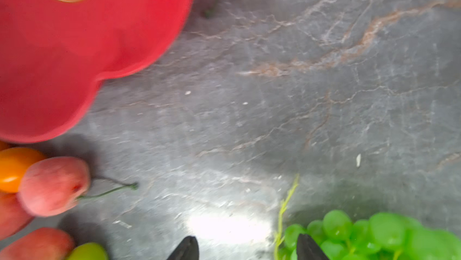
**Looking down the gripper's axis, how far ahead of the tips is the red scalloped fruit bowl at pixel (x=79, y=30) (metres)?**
0.10 m.

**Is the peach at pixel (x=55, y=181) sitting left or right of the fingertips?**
Left.

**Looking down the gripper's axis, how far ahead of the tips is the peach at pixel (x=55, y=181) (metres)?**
0.04 m.

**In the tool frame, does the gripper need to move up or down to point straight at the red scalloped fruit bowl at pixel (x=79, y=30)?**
Up.

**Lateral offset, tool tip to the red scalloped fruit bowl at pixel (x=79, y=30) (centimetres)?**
14 cm left.

